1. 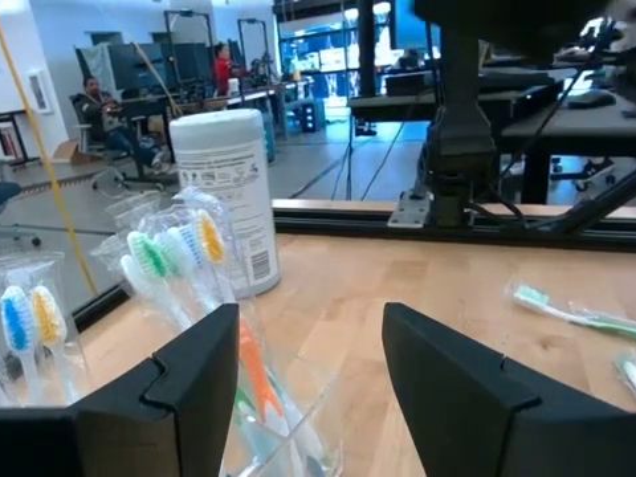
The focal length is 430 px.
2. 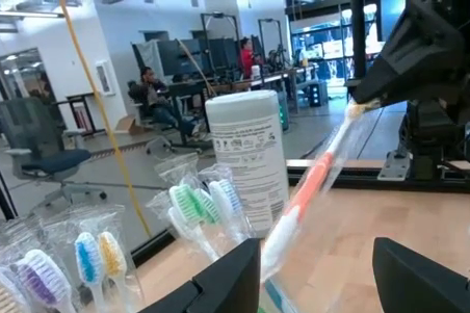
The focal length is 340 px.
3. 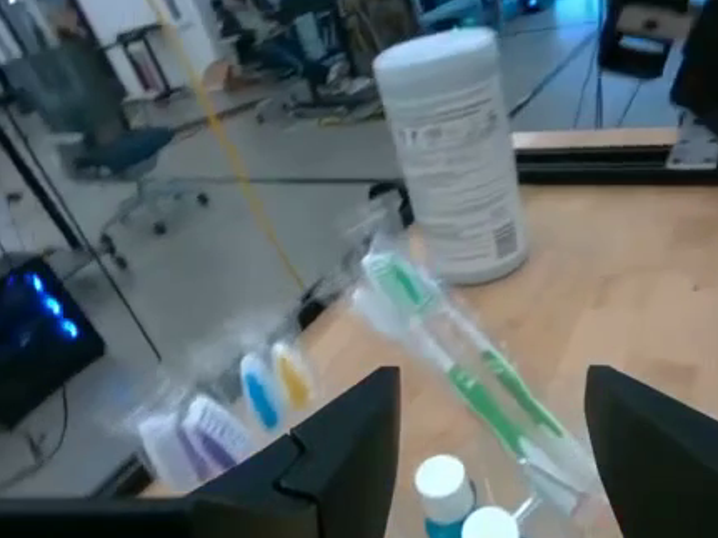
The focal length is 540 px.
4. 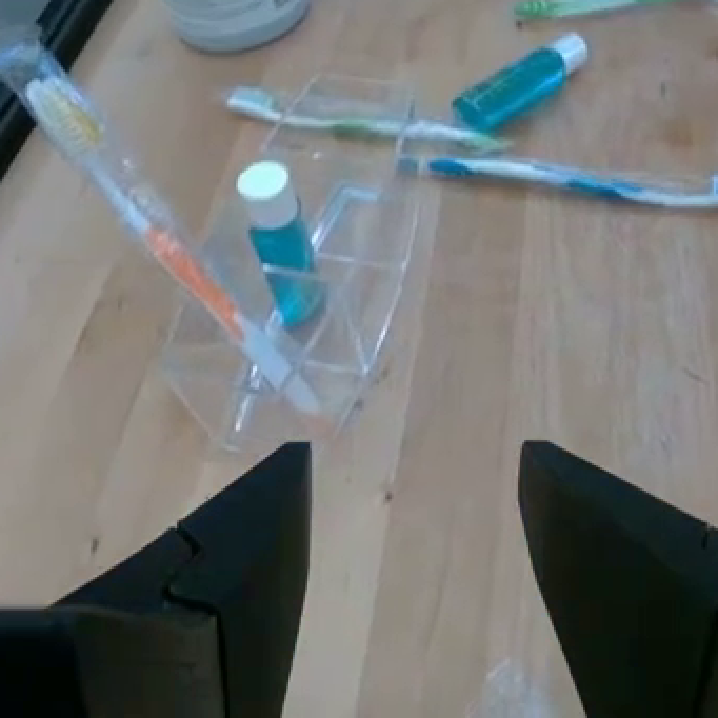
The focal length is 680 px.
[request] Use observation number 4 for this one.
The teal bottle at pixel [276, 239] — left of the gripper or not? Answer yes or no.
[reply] yes
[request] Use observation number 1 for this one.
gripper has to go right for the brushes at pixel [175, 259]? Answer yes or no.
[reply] no
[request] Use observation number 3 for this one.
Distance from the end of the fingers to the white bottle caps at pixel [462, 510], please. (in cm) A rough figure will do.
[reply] approx. 15 centimetres
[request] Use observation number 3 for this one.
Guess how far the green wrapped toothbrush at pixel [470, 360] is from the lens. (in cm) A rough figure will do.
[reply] approx. 26 centimetres
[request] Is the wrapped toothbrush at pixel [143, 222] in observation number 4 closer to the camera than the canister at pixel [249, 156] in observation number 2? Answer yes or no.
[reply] yes
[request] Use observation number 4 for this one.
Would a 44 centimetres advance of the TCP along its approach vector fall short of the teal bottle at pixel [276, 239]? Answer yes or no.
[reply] no
